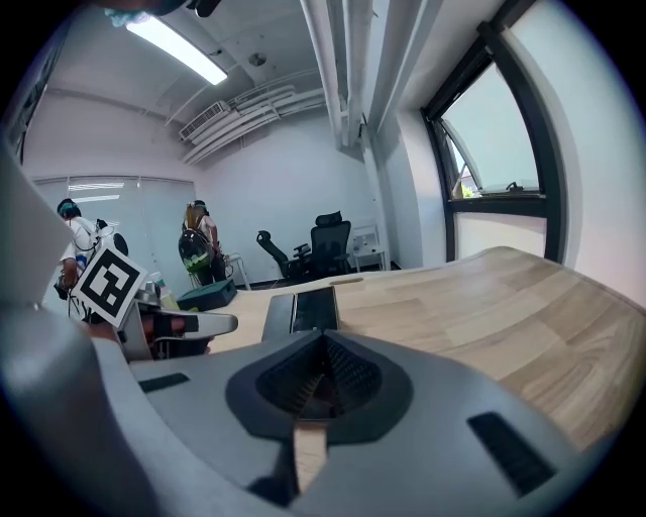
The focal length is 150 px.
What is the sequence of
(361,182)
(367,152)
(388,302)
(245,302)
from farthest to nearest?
(361,182) → (367,152) → (245,302) → (388,302)

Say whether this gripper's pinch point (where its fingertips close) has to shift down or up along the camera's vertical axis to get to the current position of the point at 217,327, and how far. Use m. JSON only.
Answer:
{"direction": "down", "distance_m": 0.029}

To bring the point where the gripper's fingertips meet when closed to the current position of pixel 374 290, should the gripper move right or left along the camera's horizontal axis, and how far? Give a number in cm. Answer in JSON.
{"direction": "right", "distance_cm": 15.3}

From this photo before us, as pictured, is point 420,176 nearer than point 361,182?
Yes

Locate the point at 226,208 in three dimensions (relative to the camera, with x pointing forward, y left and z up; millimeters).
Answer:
(2461, 1743, 877)

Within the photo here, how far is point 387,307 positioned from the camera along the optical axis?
1.035 feet

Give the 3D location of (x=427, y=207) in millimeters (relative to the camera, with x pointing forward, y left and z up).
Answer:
(1070, -863, 400)

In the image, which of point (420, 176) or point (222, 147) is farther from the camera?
point (222, 147)

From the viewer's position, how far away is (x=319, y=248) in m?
1.717

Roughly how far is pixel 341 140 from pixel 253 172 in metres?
1.489

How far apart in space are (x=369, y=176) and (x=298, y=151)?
120.5 cm

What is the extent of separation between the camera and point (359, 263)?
2304mm

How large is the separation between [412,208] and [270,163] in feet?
7.159

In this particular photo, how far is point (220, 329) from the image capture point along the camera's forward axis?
14.9cm

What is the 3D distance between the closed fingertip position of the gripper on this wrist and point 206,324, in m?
0.127

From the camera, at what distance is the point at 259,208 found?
2.378 meters

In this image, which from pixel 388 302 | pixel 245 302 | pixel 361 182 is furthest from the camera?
pixel 361 182

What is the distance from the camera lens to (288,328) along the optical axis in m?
0.207

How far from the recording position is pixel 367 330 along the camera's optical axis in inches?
10.32

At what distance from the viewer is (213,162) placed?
228.1 centimetres

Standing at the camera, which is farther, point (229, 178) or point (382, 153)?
point (229, 178)

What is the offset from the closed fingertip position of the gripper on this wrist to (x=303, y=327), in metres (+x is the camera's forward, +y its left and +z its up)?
(0.098, 0.019, -0.049)

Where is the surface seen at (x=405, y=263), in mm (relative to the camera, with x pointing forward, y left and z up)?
(1704, -1005, -80)

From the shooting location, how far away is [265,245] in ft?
6.297

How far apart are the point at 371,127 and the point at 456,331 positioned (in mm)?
2162

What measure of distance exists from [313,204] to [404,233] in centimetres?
135.5

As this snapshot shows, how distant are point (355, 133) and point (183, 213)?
9.655ft
